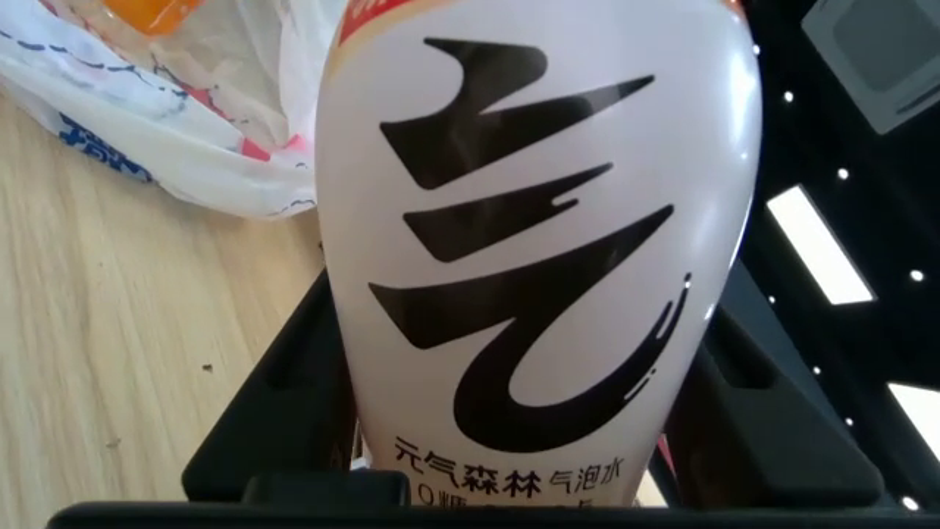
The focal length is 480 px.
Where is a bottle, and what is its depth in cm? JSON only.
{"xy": [539, 130], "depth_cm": 5.8}
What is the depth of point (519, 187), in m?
0.060
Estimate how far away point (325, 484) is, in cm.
6.1
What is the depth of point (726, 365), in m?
0.087
